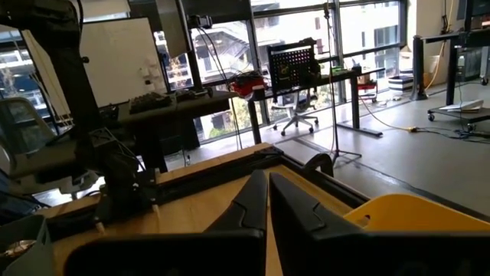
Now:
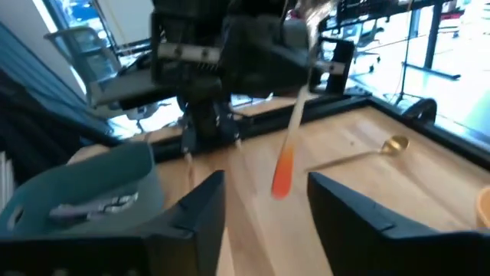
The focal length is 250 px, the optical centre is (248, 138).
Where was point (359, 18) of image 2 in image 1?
[292, 89]
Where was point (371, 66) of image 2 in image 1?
[311, 128]
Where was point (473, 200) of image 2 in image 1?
hidden
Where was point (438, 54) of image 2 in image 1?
[362, 117]
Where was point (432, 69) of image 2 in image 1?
[360, 128]
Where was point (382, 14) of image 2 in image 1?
[310, 86]
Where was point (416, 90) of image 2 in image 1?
[348, 147]
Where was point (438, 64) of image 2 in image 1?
[364, 124]
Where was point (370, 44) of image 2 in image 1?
[307, 109]
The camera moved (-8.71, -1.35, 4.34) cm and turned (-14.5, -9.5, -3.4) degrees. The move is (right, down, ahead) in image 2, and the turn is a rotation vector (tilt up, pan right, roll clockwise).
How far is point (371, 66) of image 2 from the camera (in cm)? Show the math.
In image 1: (311, 128)
Lens distortion: small
With the camera's turn undone = (311, 128) rotated by (14.5, 9.5, 3.4) degrees = (364, 65)
Disparity in x = 364 − 371 = -7 px, too small to triangulate
Depth by eye ≈ 320.1 cm
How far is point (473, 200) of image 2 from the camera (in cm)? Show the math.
In image 1: hidden, so can't triangulate
Depth by eye ≈ 30.5 cm
